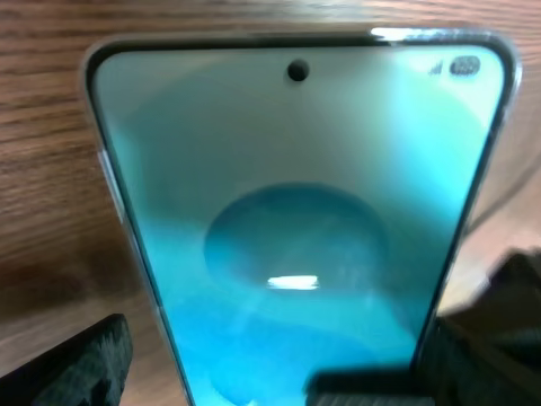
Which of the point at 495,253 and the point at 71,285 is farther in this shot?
the point at 495,253

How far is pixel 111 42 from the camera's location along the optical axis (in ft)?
0.236

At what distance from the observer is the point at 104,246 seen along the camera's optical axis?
9.3 cm

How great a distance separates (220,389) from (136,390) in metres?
0.047

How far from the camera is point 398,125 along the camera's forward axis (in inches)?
2.41

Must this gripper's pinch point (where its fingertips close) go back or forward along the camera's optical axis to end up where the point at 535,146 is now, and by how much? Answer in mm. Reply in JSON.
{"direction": "forward", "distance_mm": 210}

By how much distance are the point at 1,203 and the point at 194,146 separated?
0.140 feet

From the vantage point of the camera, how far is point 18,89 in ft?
0.219

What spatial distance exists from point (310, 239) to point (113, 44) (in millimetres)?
55

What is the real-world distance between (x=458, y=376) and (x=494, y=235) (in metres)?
0.359

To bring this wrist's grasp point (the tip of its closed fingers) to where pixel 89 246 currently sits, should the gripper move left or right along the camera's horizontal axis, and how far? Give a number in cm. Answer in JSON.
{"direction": "left", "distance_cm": 4.7}

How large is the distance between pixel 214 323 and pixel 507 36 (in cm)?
19.1

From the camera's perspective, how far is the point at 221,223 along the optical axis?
72mm

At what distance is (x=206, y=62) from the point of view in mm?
57

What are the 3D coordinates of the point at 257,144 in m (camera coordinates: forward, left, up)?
(0.064, 0.002, 0.010)

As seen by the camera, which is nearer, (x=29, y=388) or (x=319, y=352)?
(x=29, y=388)

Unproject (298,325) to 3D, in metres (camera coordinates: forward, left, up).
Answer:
(0.086, -0.007, -0.029)

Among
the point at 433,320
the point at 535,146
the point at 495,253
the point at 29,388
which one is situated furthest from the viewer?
the point at 495,253

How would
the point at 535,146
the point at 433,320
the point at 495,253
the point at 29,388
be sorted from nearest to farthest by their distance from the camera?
the point at 29,388 → the point at 433,320 → the point at 535,146 → the point at 495,253

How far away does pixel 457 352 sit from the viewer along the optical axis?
73 mm

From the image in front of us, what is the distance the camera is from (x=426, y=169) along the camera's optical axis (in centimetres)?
6.5

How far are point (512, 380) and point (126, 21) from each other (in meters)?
0.097

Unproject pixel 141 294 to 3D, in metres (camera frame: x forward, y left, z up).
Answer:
(0.108, 0.038, -0.027)

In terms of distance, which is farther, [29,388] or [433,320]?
[433,320]

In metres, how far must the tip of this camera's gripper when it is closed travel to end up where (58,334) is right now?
0.058

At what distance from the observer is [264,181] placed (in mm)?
67

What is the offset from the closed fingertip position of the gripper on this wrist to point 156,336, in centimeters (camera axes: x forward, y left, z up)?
(2.6, 4.0, -1.0)
